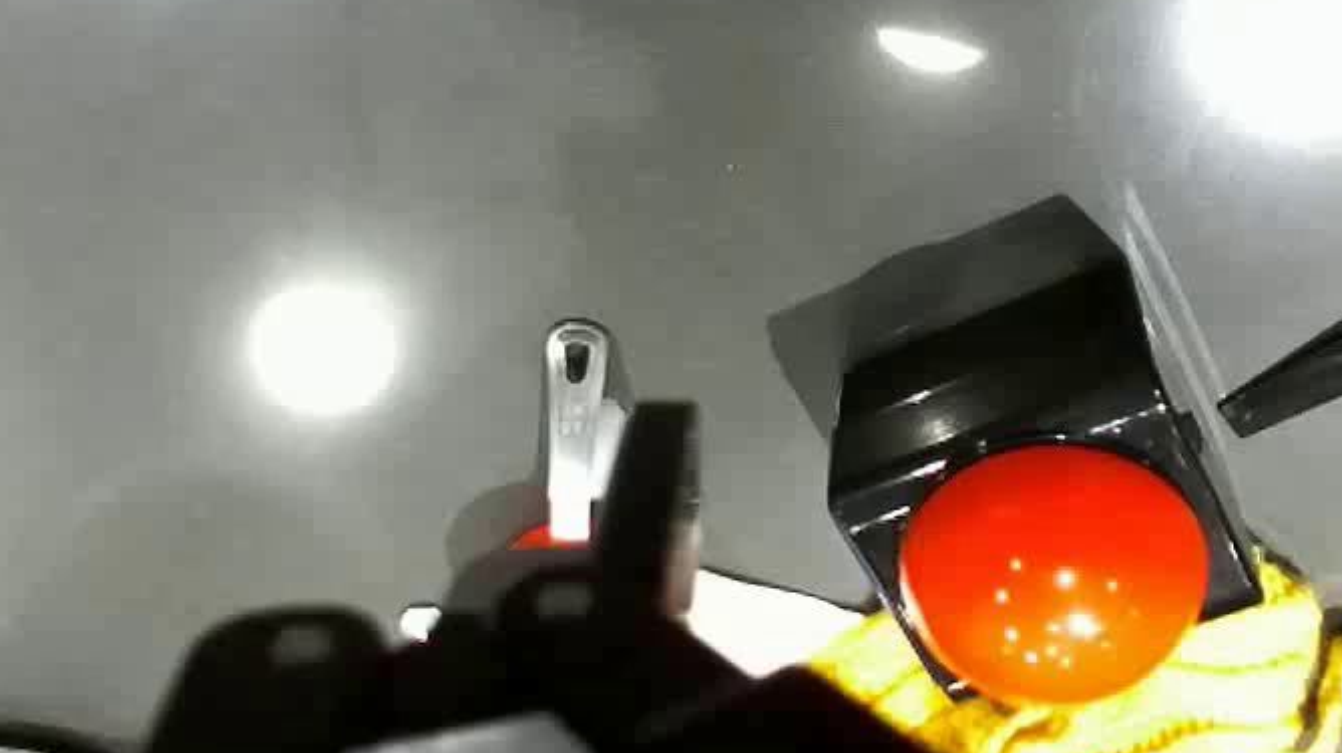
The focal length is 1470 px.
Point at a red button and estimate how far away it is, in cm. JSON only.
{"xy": [1055, 577], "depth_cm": 41.8}
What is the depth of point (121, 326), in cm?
52.7
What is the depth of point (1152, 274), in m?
0.485
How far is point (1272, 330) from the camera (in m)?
0.492
